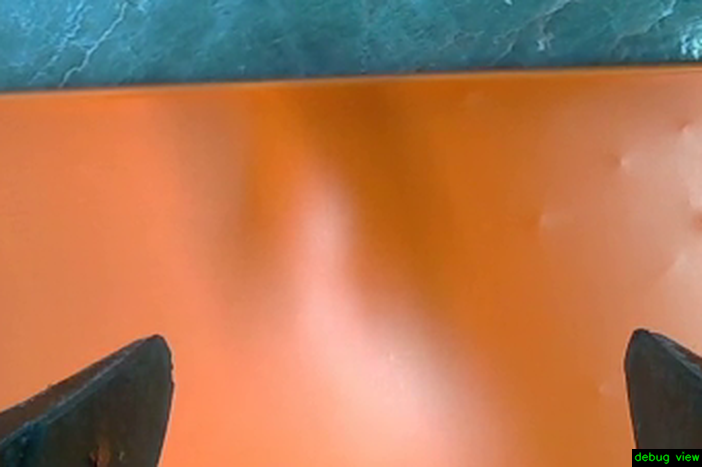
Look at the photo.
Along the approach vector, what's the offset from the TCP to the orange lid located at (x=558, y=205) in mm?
Approximately 72 mm.

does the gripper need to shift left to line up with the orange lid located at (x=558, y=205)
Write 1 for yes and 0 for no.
0

